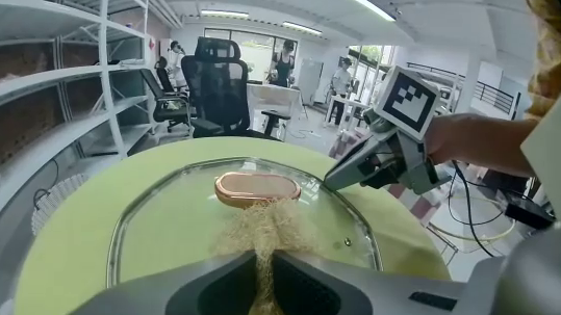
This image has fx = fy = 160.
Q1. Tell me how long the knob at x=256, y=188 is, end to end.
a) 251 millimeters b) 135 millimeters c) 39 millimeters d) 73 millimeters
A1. d

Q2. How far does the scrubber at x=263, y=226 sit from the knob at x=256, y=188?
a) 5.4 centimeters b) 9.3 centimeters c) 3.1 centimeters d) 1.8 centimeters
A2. c

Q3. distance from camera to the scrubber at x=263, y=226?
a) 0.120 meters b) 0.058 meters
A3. a

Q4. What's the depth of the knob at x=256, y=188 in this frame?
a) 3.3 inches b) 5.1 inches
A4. b

